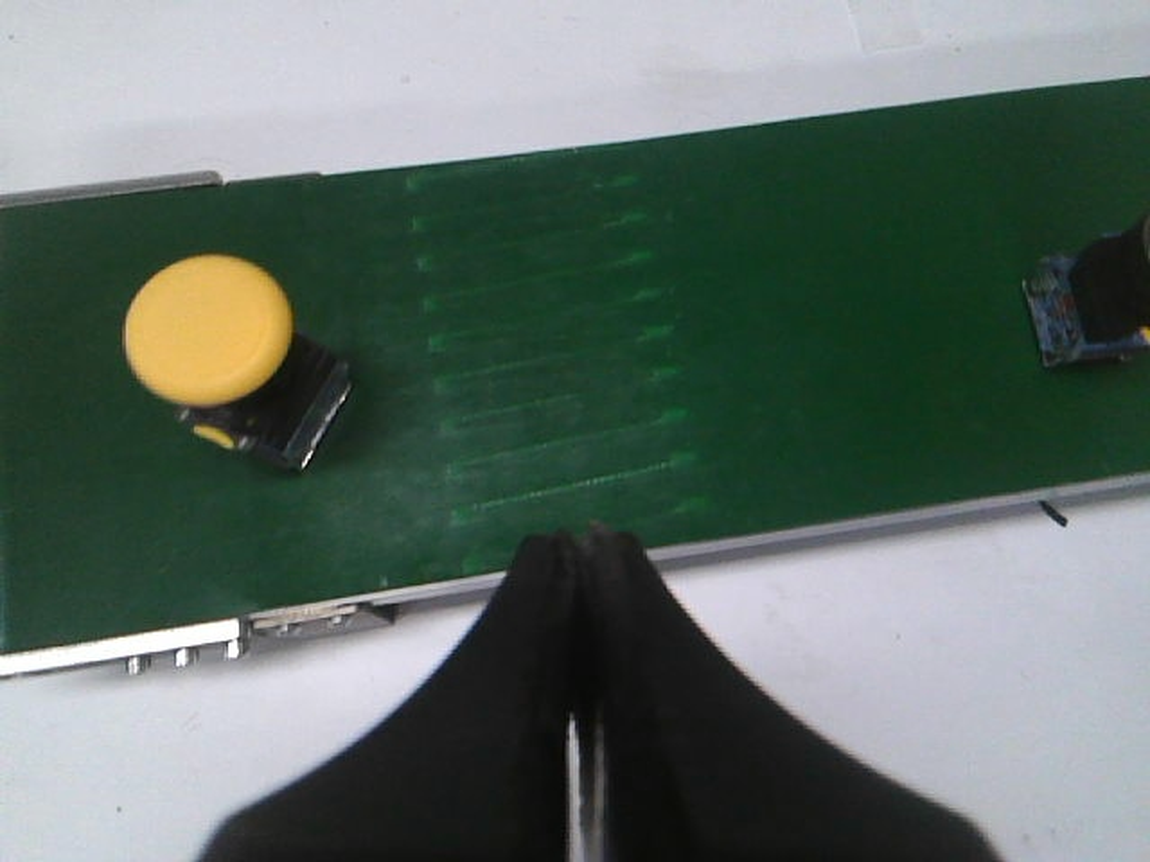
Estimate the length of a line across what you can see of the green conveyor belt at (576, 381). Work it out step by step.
Actual span ≈ 13.0 cm
Edges: (550, 153), (592, 517)
Span in pixels = √((592 − 550)² + (517 − 153)²) = 366 px
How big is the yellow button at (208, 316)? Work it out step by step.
Actual span ≈ 3.8 cm
Edges: (208, 255), (208, 404)
Span in pixels = 404 − 255 = 149 px
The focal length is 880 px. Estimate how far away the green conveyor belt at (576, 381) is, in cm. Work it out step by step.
Depth = focal length × actual span / span in pixels = 880 × 13.0 / 366 = 31.3 cm
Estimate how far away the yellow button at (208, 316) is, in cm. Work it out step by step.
Depth = focal length × actual span / span in pixels = 880 × 3.8 / 149 = 22.4 cm
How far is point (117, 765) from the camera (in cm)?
31.0
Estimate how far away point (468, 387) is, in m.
0.287
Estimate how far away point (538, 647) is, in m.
0.088
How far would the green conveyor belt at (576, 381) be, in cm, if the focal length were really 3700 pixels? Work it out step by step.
Depth = focal length × actual span / span in pixels = 3700 × 13.0 / 366 = 131.4 cm
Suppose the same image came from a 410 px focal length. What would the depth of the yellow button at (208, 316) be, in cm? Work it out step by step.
Depth = focal length × actual span / span in pixels = 410 × 3.8 / 149 = 10.5 cm
